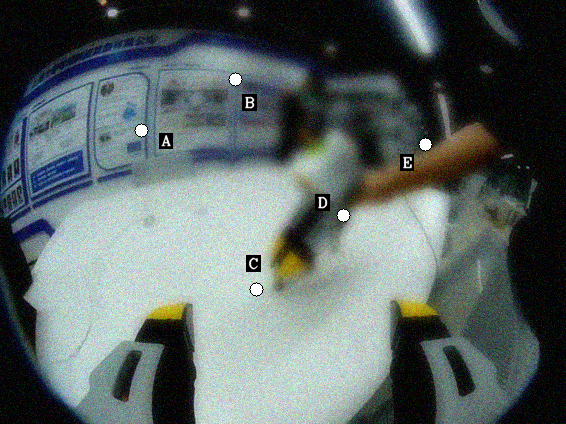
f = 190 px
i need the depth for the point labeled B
181.9 cm
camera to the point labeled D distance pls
22.0 cm
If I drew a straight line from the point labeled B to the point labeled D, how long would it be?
245.9 cm
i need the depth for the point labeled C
28.3 cm
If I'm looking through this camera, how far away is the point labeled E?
353.3 cm
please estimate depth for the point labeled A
138.2 cm
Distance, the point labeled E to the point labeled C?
513.8 cm
